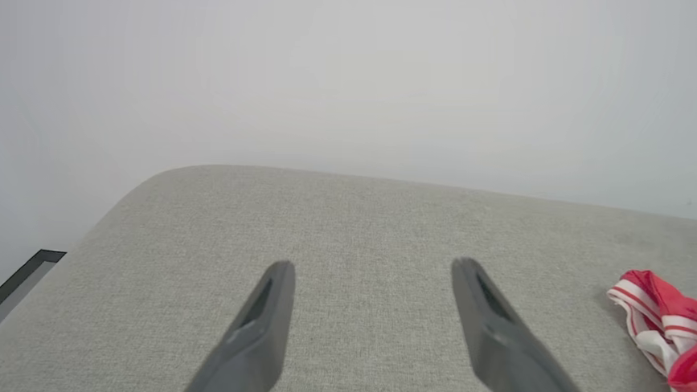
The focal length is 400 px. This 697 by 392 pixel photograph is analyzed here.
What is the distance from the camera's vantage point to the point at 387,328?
0.290 m

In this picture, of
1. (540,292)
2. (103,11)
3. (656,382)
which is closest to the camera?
(656,382)

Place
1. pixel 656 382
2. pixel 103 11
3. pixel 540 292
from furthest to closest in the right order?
pixel 103 11 → pixel 540 292 → pixel 656 382

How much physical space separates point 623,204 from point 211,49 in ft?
2.556

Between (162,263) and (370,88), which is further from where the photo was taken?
(370,88)

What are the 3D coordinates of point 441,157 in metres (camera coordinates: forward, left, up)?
(0.684, -0.160, 0.068)

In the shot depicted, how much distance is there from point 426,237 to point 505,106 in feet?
1.170

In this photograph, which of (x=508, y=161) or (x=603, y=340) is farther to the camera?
(x=508, y=161)

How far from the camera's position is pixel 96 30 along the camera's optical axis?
2.032 ft

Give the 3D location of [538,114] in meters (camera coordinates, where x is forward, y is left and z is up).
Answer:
(0.640, -0.315, 0.136)

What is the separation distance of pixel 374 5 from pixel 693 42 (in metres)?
0.502

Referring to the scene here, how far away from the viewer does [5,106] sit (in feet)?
2.265

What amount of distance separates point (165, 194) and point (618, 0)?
26.49 inches

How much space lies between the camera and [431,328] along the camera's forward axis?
29.3 centimetres

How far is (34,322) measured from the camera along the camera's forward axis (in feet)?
0.972

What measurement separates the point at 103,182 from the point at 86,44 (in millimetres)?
251

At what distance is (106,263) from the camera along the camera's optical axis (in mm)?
354

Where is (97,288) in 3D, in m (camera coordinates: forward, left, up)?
(0.326, 0.205, -0.076)

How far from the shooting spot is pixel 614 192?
0.707 meters

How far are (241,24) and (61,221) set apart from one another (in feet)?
1.838

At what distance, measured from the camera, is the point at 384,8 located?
22.56 inches

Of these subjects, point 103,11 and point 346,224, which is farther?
point 103,11

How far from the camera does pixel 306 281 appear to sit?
1.081 ft
